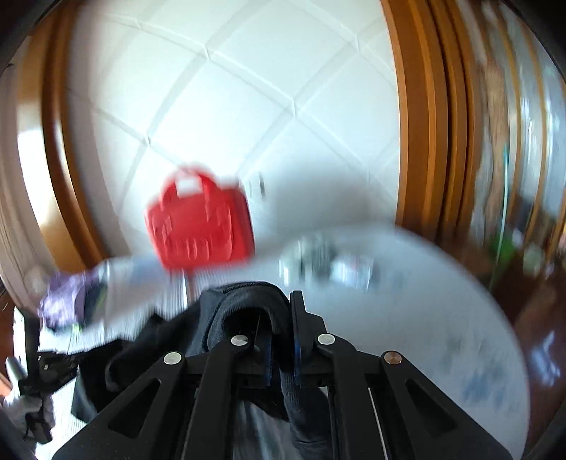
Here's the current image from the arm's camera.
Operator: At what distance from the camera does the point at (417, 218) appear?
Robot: 843 millimetres
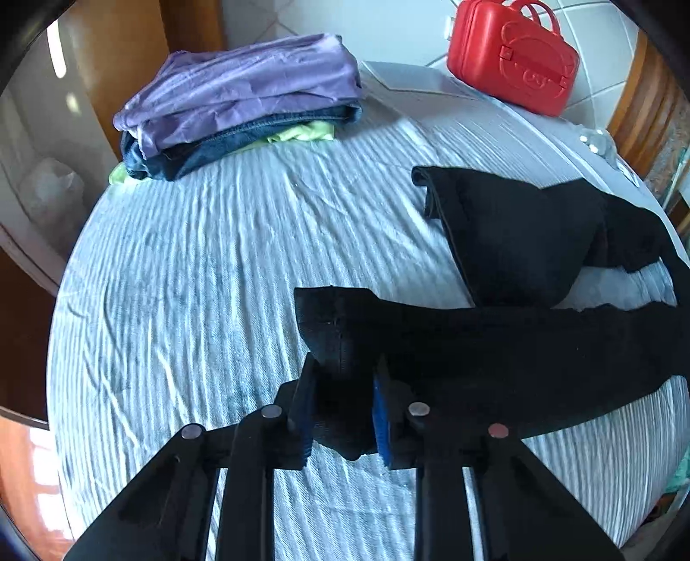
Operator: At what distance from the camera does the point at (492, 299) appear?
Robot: 149 millimetres
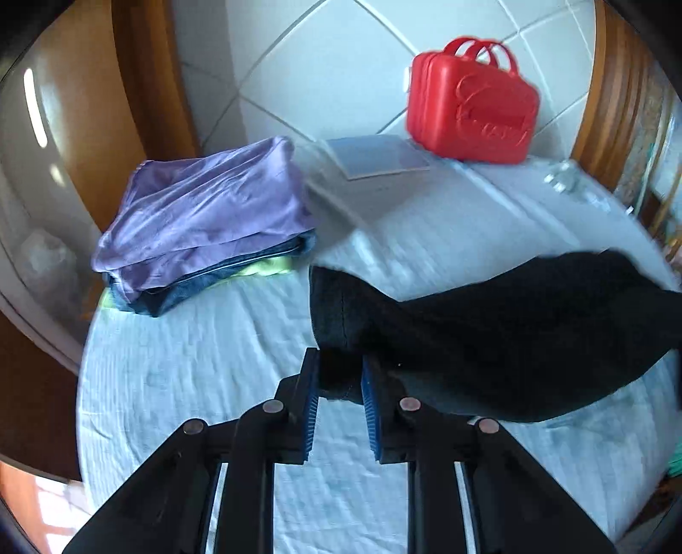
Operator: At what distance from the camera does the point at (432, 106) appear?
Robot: 379 millimetres
